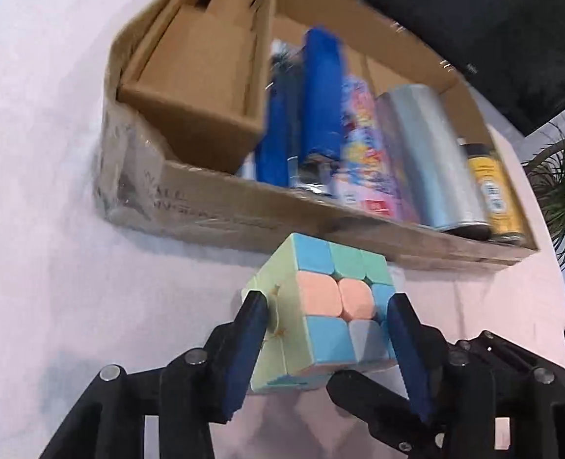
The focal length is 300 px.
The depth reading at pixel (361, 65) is 14.8 in.
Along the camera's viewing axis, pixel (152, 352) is 5.4 in out.
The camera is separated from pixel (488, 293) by 12.1 in.
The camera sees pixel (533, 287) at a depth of 15.8 in.
